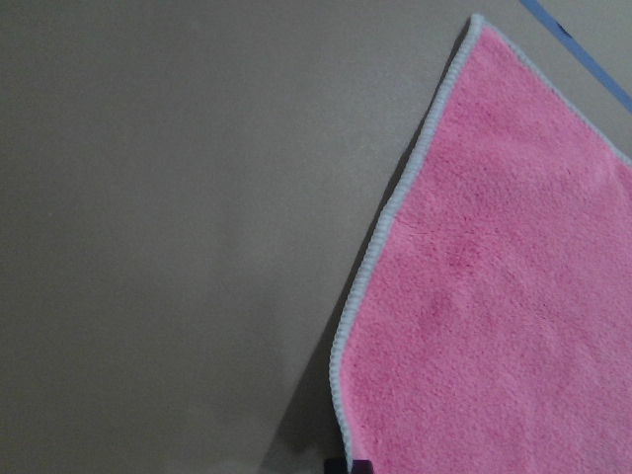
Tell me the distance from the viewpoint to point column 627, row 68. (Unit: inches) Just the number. 12
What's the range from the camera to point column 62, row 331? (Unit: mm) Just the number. 144
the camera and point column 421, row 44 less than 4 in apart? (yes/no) No.
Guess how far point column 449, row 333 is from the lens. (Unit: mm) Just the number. 203
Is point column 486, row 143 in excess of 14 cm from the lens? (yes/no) Yes.
